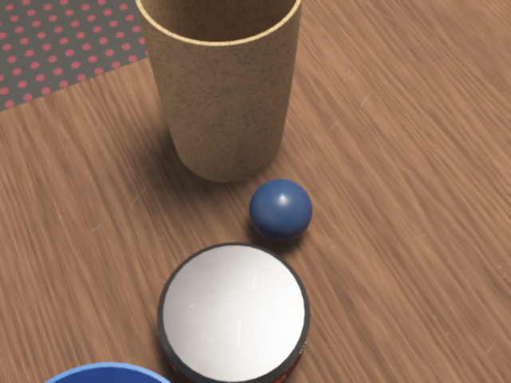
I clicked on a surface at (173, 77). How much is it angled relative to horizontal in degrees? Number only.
89
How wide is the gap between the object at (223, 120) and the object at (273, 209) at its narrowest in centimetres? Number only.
2
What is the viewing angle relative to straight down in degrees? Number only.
30
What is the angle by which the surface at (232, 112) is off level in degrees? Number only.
88
